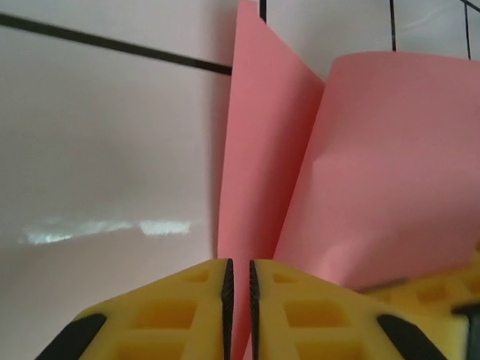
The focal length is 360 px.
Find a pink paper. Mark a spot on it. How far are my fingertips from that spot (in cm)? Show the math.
Where the fingertips would meet: at (242, 275), depth: about 9.4 cm
Pink paper: at (409, 141), depth: about 12.1 cm
Forward = object depth - fingertip depth = 12.1 - 9.4 = 2.7 cm
Right of the fingertips: about 5.7 cm
Down from the fingertips: about -3.5 cm
Distance = sqrt(forward^2 + right^2 + down^2) = sqrt(2.7^2 + 5.7^2 + (-3.5)^2) = 7.2 cm
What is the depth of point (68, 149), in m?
0.110
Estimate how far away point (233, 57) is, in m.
0.148
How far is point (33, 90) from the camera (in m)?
0.106
